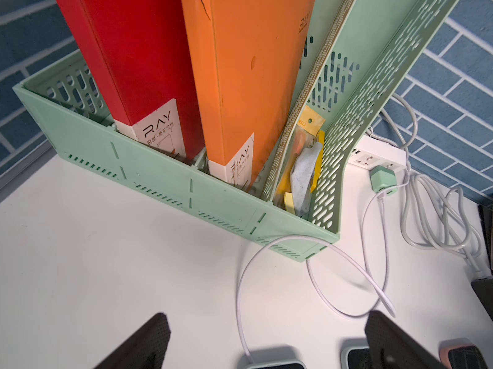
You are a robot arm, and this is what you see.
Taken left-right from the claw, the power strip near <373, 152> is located 19.9 cm right.
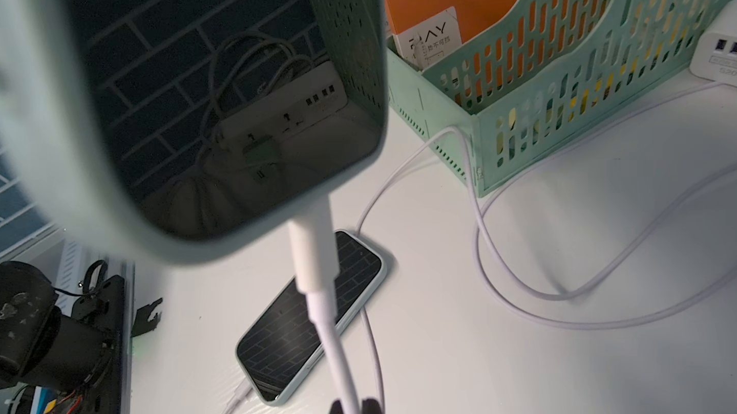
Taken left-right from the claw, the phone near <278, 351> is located 6.1 cm left.
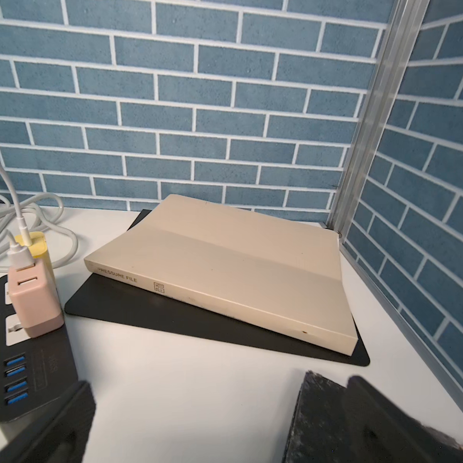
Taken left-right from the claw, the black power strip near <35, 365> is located 13.3 cm left.
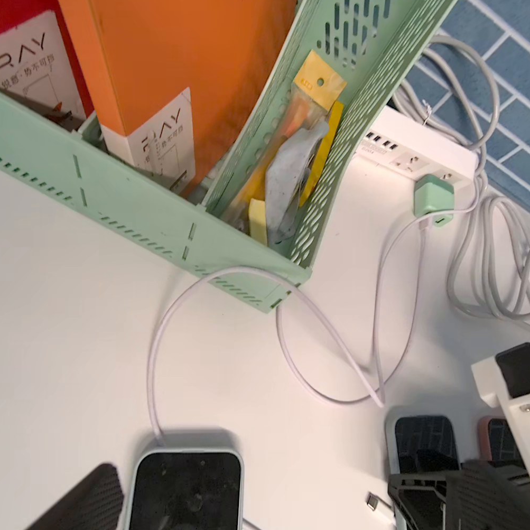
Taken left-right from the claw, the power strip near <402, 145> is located 12.4 cm right.
